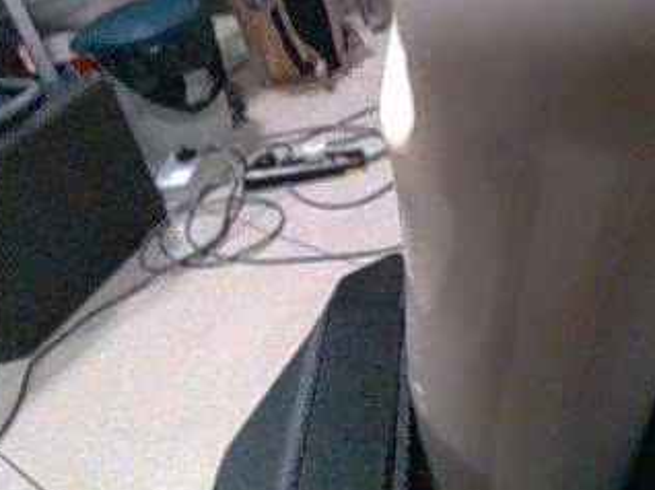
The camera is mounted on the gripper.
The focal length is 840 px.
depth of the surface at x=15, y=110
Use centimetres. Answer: 128.8 cm
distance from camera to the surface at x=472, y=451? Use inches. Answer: 2.5 in
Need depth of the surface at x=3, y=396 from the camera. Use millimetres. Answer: 1257 mm
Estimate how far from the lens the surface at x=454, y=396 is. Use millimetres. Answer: 61 mm
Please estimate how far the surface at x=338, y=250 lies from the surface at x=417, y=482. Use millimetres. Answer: 1259 mm
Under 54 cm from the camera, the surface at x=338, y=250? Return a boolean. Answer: False
